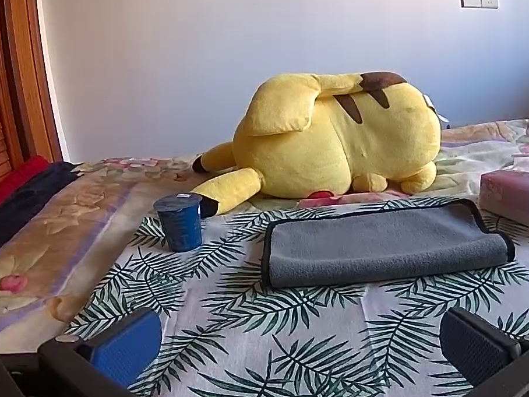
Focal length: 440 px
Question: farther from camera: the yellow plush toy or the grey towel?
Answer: yellow plush toy

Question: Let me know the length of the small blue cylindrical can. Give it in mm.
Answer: 80

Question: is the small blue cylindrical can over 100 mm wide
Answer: no

